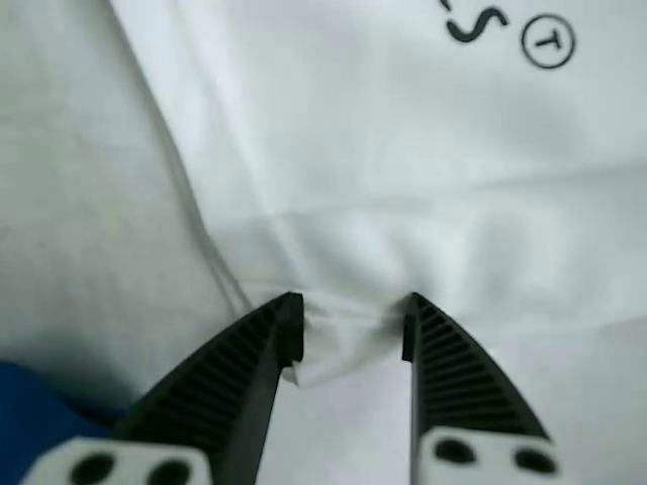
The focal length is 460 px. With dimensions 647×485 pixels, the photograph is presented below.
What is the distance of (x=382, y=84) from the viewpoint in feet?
0.365

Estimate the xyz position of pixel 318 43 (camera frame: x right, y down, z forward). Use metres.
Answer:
(0.001, -0.045, 0.108)

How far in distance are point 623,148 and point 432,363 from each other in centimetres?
7.4

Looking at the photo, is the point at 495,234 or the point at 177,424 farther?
the point at 495,234

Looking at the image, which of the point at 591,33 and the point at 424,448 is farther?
the point at 591,33

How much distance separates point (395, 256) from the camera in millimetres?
124

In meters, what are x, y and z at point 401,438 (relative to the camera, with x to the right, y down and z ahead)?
(0.026, 0.060, 0.137)

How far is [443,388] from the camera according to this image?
0.092 metres

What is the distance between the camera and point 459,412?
0.085 meters

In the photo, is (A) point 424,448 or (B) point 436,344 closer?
(A) point 424,448

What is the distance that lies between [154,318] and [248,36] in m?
0.077

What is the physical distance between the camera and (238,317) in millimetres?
126

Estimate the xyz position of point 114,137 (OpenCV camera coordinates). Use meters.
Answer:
(-0.048, -0.024, 0.112)

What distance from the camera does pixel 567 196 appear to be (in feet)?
0.395

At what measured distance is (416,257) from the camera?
124 millimetres

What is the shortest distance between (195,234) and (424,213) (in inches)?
2.37

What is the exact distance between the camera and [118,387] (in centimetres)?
13.5

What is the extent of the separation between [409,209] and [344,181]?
1.9 centimetres

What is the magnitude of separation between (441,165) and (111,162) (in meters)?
0.082

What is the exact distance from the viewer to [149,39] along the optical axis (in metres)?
0.104

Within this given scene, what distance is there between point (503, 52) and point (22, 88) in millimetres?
114
